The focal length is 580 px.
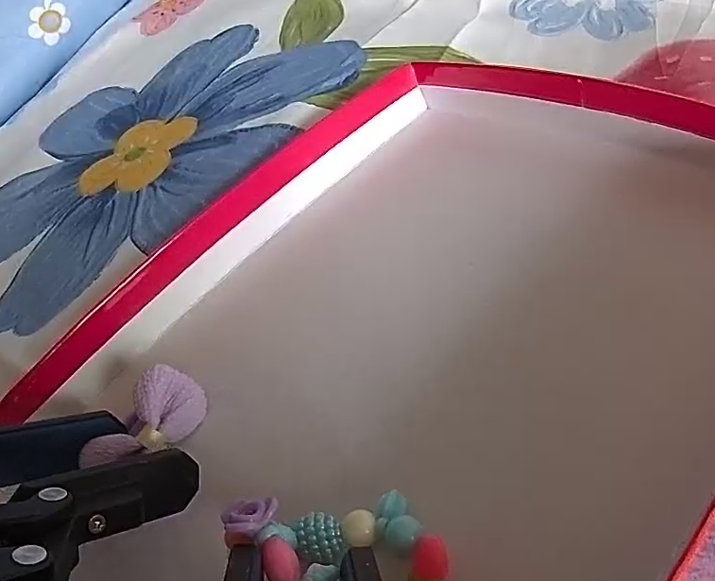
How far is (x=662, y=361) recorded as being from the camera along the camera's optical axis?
0.150 metres

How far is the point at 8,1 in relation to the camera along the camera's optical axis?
0.455 m

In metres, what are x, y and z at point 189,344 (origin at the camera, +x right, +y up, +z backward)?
(-0.066, -0.020, -0.223)

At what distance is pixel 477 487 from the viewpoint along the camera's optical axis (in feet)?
0.462

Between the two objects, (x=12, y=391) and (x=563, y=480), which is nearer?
(x=563, y=480)

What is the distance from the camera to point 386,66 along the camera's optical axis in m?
0.325

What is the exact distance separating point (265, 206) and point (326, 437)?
0.124m

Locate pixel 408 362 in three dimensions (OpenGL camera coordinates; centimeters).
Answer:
(1.6, -2.2, -18.1)

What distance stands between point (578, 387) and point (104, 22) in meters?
0.586

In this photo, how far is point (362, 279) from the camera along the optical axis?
8.56 inches

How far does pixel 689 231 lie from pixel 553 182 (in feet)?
0.195

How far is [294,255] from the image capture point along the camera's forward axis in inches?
9.56

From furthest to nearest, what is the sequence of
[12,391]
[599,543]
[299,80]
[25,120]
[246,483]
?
1. [25,120]
2. [299,80]
3. [12,391]
4. [246,483]
5. [599,543]

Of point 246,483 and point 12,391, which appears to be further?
point 12,391

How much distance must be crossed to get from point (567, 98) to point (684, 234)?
0.091 m

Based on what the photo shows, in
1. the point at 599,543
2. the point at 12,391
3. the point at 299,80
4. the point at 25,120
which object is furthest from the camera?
the point at 25,120

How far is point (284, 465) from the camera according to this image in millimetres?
166

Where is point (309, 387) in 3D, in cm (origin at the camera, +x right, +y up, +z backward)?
(-1.6, -3.1, -18.6)

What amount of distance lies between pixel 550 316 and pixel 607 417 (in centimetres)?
4.1

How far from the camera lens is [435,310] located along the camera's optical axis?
19.4cm

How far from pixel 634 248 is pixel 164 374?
0.168 metres

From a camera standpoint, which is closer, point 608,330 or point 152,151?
point 608,330

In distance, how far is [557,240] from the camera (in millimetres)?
199
